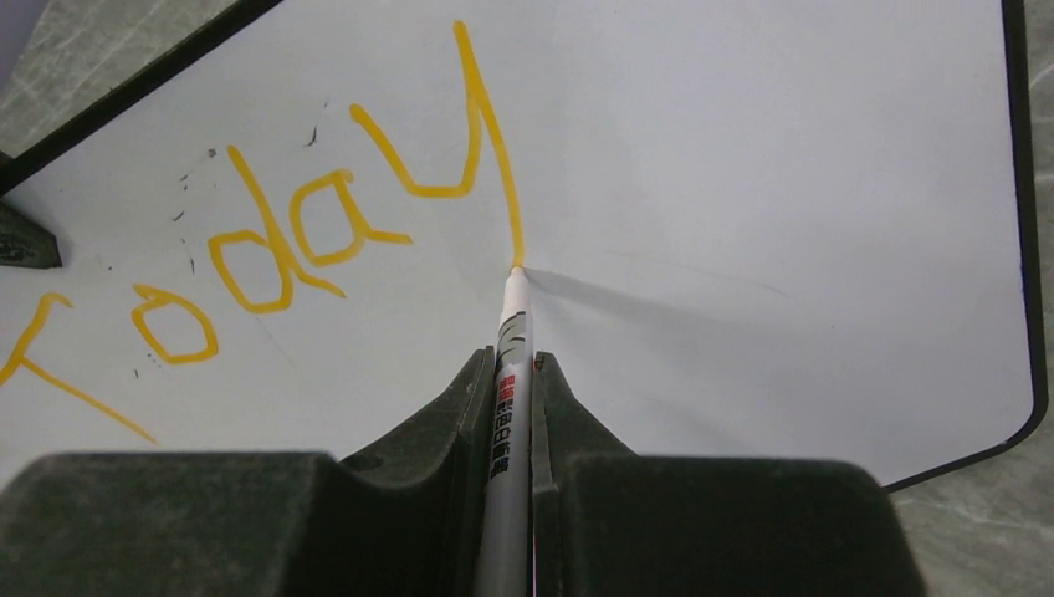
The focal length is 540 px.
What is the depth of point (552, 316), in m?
0.199
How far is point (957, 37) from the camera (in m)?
0.150
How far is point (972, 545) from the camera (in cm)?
26.1
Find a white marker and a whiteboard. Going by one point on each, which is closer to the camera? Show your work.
White marker: at (502, 562), depth ≈ 7.9 cm
Whiteboard: at (756, 156), depth ≈ 16.7 cm
Depths: 7.9 < 16.7
Answer: white marker
